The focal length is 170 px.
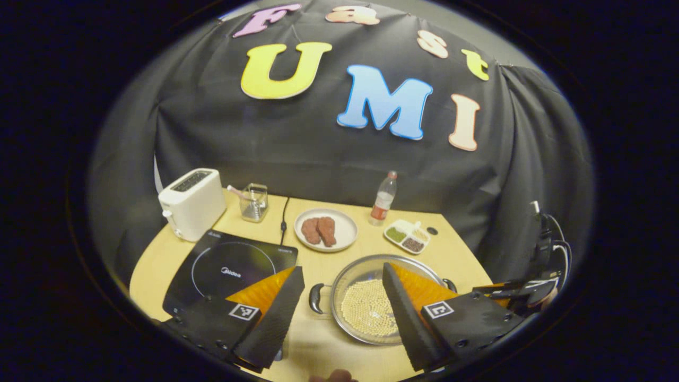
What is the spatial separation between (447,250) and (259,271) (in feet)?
2.092

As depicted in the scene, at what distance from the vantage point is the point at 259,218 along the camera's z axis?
534mm

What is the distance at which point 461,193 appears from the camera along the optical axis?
745 millimetres

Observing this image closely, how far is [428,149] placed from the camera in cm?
62.6

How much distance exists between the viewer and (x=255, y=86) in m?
0.453

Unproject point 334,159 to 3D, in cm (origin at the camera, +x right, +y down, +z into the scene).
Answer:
(-1.5, -14.2, 63.8)

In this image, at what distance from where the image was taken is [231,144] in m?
0.561

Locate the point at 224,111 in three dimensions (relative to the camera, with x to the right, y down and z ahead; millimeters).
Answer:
(-444, -361, 478)

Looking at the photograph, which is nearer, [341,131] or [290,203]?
[341,131]

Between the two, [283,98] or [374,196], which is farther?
[374,196]

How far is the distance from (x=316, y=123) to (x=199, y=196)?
476mm

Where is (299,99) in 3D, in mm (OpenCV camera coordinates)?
(-135, -371, 502)

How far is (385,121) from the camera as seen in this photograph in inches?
22.18

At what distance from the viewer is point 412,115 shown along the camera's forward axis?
0.549 m

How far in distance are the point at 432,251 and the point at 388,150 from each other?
46.5cm

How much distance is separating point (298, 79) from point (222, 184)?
1.992 ft

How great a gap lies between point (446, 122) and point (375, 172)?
41.5 centimetres

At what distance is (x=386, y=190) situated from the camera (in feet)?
1.869

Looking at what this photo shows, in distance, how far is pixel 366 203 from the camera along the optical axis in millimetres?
761

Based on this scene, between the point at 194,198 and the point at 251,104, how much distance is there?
0.419 meters

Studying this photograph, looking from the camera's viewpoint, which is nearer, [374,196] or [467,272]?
[467,272]
